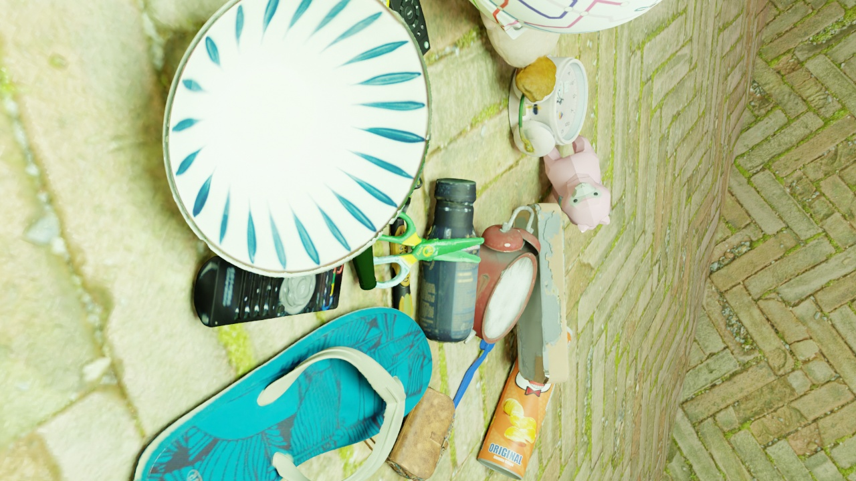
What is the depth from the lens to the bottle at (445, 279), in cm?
60.6
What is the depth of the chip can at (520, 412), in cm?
83.5
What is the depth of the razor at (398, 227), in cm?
56.2
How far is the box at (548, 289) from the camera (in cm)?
77.2
